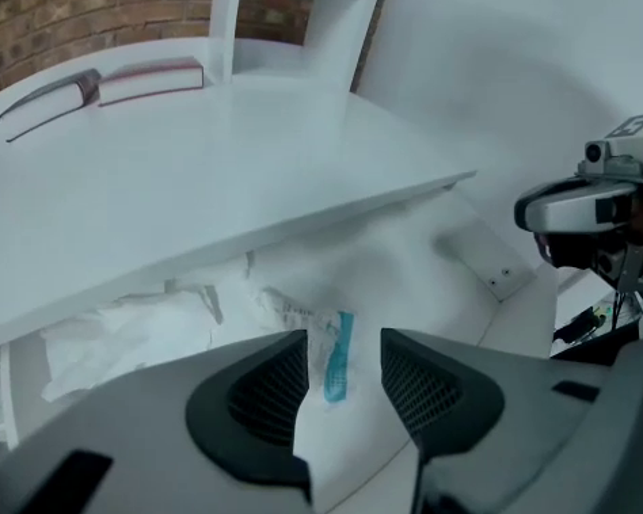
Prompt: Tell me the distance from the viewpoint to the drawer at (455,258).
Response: 0.299 meters

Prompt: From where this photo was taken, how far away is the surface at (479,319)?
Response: 0.245 meters

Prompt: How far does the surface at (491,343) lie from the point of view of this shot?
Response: 0.200 meters

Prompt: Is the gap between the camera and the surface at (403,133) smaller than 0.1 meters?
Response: No

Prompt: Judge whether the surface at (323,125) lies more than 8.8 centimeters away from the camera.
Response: Yes

